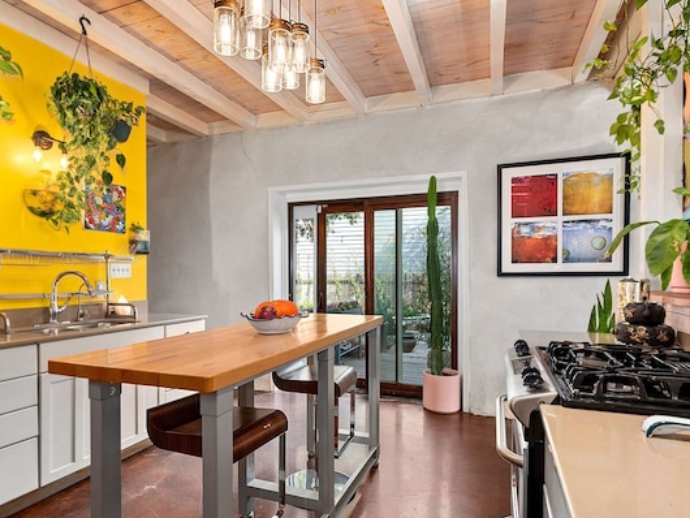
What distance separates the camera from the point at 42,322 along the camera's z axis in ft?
8.71

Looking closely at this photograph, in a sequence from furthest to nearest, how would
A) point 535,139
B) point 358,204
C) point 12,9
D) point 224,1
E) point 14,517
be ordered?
point 358,204 → point 535,139 → point 12,9 → point 14,517 → point 224,1

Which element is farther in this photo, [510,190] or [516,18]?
[510,190]

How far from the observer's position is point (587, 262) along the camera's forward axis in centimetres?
342

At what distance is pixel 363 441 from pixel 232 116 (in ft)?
9.91

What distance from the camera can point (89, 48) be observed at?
2993 millimetres

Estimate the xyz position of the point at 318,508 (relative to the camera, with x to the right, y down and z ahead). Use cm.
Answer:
(-12, 110, 193)

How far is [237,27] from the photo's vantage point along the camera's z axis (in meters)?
1.73

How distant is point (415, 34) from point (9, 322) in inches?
116

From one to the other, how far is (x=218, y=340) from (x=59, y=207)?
5.59 ft

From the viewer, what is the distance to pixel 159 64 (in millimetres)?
3158

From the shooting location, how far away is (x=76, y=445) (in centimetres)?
232

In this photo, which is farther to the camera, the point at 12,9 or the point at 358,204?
the point at 358,204

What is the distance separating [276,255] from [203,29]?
2.18 metres

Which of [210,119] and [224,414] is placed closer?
[224,414]

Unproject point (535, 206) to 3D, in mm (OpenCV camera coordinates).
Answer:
(1453, -398, 3559)

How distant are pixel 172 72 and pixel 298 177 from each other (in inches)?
55.7

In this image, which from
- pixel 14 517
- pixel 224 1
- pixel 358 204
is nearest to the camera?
pixel 224 1

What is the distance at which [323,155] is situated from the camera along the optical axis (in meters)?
4.20

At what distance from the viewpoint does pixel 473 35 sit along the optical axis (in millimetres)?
3028

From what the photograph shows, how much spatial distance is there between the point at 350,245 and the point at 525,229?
5.11 feet

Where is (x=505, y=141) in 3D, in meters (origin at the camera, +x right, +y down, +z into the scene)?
(1.26, -0.92, 3.67)

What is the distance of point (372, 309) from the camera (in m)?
4.25
